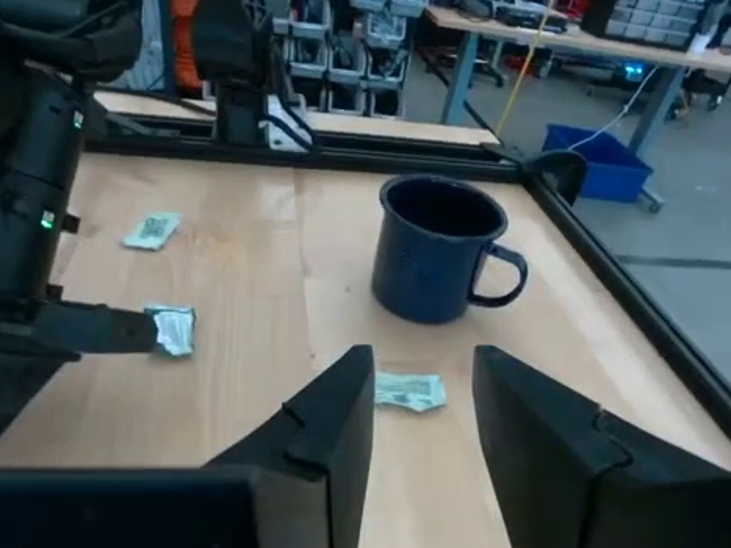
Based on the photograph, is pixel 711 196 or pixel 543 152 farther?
pixel 711 196

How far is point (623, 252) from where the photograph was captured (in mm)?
2216

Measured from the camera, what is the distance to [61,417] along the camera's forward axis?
0.295 meters

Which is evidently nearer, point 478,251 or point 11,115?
point 11,115

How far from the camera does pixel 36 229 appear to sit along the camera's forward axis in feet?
0.776

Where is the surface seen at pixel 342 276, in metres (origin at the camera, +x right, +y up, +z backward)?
(-0.020, -0.002, -0.445)

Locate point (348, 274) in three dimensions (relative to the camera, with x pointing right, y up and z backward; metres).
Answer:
(-0.015, -0.001, -0.447)

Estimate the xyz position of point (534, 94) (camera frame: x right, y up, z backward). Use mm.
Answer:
(1213, 1285, -3616)

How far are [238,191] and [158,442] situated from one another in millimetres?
301

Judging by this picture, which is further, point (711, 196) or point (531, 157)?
point (711, 196)

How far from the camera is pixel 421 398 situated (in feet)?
1.137

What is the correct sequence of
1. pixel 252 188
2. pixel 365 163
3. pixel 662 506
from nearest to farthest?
pixel 662 506
pixel 252 188
pixel 365 163

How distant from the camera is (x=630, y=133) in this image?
314.3 cm

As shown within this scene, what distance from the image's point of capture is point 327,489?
0.183 ft

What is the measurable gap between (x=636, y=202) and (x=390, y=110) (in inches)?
56.79

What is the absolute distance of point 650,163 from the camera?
10.392 feet

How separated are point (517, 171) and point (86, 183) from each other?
1.621ft

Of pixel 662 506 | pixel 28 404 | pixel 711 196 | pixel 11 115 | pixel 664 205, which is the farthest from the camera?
pixel 711 196

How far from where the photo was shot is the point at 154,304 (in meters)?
0.379

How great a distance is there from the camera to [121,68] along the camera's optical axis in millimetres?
273

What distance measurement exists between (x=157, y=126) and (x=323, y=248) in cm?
27.2

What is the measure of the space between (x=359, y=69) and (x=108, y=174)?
1699 millimetres

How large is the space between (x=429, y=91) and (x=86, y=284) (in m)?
3.209
